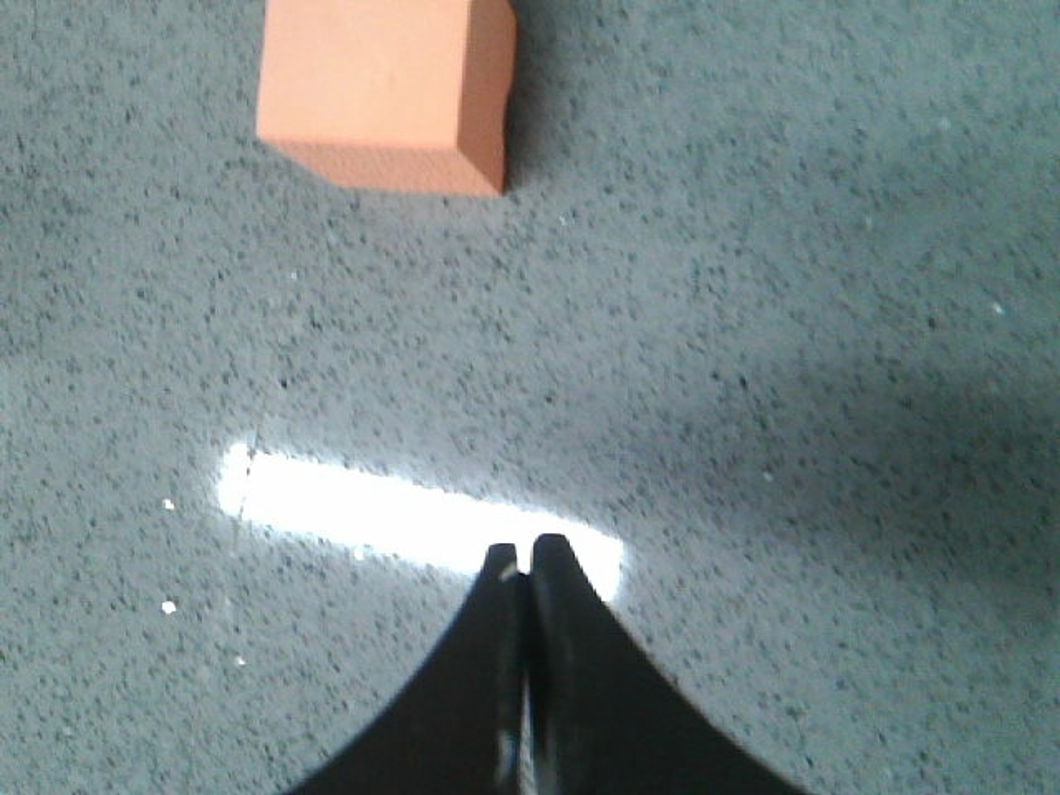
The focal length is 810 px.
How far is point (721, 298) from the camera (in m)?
0.252
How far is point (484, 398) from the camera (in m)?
0.264
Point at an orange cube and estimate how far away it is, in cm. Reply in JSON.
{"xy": [385, 91], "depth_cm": 21.3}
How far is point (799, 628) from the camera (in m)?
0.244
